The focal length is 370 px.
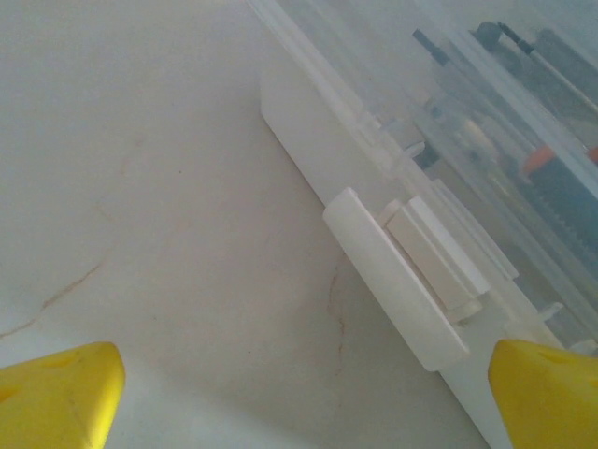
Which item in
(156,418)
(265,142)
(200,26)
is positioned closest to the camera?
(156,418)

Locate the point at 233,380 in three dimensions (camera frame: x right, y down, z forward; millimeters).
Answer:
(-26, 61, 144)

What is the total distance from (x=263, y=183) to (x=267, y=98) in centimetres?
4.2

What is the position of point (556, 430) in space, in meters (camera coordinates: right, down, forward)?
(0.050, 0.040, 0.071)

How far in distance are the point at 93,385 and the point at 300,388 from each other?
84 millimetres

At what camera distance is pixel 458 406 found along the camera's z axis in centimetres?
15.0

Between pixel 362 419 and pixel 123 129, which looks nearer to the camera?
pixel 362 419

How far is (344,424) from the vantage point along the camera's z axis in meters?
0.142

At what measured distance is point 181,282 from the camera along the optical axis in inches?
6.21

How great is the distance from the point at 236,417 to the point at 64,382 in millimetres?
80

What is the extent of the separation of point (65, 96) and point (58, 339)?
0.414 feet

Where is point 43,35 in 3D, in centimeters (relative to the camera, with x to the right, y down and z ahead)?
(-14.7, -10.9, 20.9)

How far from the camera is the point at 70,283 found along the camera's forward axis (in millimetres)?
152

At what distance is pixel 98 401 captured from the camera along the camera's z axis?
0.277 ft

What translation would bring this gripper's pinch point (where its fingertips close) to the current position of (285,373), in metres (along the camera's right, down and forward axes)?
(-0.007, 0.025, 0.054)

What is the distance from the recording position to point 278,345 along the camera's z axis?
152 mm

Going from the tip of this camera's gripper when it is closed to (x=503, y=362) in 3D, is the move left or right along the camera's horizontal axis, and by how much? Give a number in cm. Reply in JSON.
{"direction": "right", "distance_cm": 4.8}

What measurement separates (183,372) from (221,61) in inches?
6.76

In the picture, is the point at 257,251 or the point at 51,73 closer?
the point at 257,251

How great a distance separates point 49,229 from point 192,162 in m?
0.070

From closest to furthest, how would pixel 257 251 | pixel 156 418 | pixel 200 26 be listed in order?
pixel 156 418, pixel 257 251, pixel 200 26

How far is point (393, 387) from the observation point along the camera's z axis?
15.0cm

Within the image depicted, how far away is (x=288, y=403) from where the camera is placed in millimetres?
143

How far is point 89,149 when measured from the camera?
18.0 cm

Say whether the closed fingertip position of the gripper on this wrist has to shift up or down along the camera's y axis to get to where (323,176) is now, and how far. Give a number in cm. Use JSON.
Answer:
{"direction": "up", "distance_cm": 5.6}

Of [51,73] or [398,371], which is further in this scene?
[51,73]

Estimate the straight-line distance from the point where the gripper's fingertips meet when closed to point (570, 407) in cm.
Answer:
5.5
